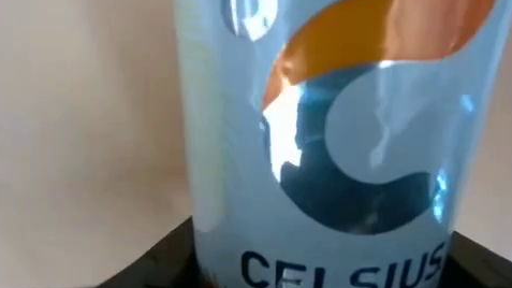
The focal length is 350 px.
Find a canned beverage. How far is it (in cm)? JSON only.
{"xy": [338, 63], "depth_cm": 4.8}
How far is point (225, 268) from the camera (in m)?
0.064
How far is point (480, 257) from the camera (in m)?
0.072
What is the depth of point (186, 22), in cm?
5.4
